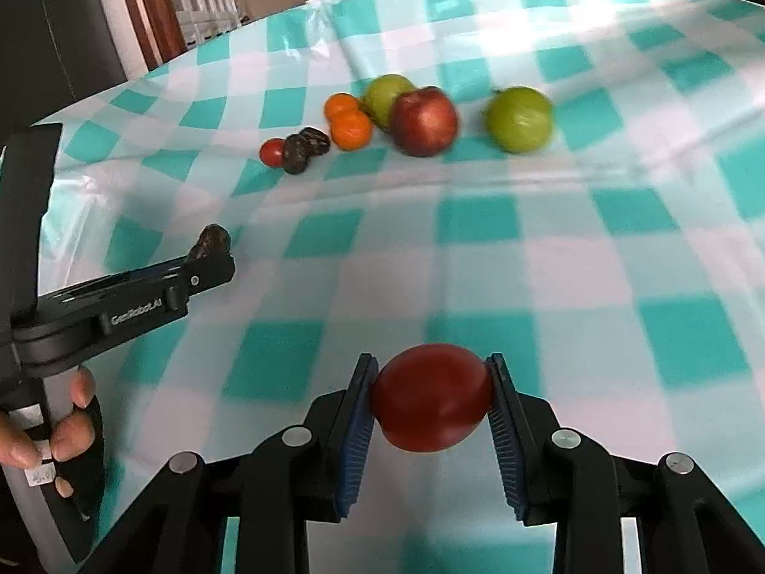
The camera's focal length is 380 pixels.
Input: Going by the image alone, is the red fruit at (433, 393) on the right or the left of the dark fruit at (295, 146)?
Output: right
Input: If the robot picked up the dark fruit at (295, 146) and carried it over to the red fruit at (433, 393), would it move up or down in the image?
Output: down
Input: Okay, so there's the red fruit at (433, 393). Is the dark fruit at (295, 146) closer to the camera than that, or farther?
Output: farther
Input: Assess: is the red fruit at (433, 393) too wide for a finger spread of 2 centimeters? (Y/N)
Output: Y
